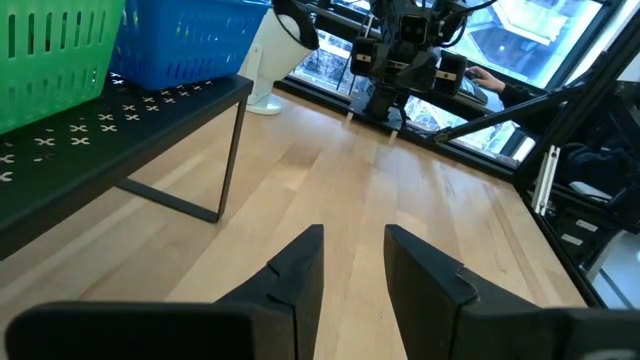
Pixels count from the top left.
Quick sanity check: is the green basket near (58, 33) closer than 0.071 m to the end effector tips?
Nope
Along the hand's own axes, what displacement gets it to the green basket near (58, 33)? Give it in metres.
0.108 m left, 0.067 m up and 0.034 m forward
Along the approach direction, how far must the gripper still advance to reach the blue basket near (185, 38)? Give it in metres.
0.101 m
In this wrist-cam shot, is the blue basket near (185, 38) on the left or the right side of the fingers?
Left
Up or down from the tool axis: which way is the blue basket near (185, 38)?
Up
